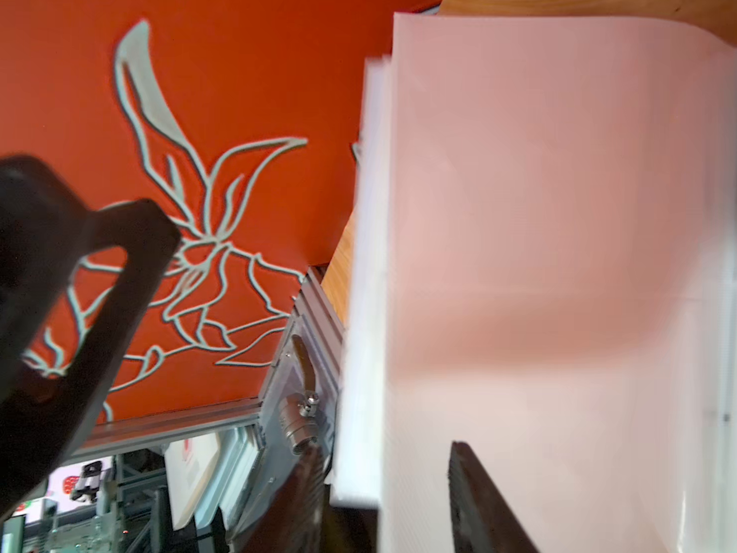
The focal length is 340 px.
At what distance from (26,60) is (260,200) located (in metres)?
0.205

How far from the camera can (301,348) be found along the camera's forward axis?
48.7 centimetres

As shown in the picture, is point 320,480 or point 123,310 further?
point 123,310

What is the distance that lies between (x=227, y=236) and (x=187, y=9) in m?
0.211

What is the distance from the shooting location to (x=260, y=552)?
0.206ft

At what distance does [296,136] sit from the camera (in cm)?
38.9

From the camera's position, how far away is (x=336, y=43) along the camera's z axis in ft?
1.157

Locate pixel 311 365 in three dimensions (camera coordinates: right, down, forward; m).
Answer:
(-0.077, 0.115, 0.475)

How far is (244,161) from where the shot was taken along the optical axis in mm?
379

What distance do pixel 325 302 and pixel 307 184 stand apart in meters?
0.147

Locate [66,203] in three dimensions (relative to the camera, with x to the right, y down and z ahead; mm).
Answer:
(-57, -13, 67)

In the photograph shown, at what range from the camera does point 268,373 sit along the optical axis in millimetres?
606

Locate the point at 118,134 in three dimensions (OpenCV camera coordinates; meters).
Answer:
(-0.224, -0.119, 0.316)

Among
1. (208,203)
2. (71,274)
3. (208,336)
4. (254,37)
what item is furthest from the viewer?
(208,336)

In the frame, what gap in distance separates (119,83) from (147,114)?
0.028m

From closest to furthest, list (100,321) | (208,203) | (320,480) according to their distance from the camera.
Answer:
(320,480) → (100,321) → (208,203)

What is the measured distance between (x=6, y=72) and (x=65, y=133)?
0.153 ft

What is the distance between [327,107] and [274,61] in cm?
7.0

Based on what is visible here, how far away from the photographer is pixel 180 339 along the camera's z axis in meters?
0.479

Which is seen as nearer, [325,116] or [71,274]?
[71,274]

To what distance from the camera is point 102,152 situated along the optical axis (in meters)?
0.319

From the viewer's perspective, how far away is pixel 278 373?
22.01 inches

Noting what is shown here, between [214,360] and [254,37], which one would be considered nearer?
[254,37]
